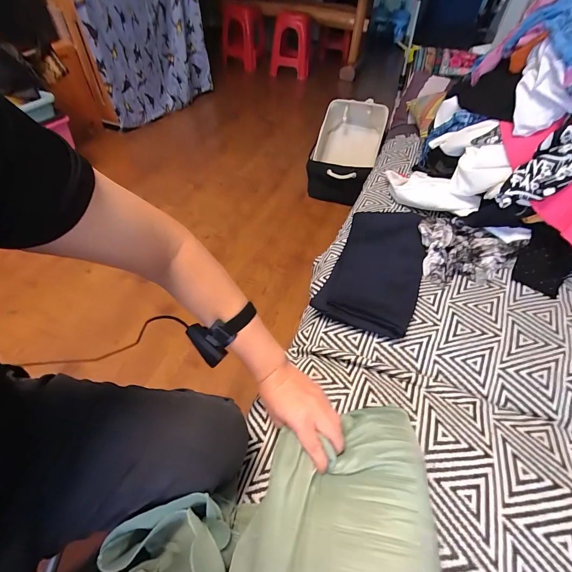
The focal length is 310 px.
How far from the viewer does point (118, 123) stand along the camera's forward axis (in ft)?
6.780

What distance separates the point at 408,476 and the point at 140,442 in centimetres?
34.1

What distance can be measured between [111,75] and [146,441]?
2.512 m

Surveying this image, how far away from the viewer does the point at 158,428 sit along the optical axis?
0.388m

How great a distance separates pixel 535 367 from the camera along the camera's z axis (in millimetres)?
557

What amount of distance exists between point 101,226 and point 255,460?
396mm

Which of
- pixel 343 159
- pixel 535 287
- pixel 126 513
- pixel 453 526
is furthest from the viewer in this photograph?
pixel 343 159

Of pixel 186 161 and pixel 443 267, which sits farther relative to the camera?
pixel 186 161

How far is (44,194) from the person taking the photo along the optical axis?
0.284m

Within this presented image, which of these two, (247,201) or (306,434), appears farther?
(247,201)

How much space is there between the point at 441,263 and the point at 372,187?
38.1cm

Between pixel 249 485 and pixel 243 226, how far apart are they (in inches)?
51.93

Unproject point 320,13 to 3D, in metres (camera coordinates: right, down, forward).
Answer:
(0.253, -1.981, 2.228)

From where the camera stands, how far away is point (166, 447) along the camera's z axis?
0.382 m

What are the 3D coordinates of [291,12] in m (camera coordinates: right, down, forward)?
(0.035, -1.671, 1.868)

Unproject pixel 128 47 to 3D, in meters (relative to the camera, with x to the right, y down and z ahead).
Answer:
(-1.064, -1.606, 2.064)

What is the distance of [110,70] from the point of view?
80.62 inches

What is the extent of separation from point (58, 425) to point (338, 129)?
165.9 centimetres

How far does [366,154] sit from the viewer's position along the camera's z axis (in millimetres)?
1716

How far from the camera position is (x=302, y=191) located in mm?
1557

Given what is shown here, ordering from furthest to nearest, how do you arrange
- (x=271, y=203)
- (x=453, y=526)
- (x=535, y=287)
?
(x=271, y=203) → (x=535, y=287) → (x=453, y=526)

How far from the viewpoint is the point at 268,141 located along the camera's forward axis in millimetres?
1976

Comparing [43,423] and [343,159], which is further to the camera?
[343,159]
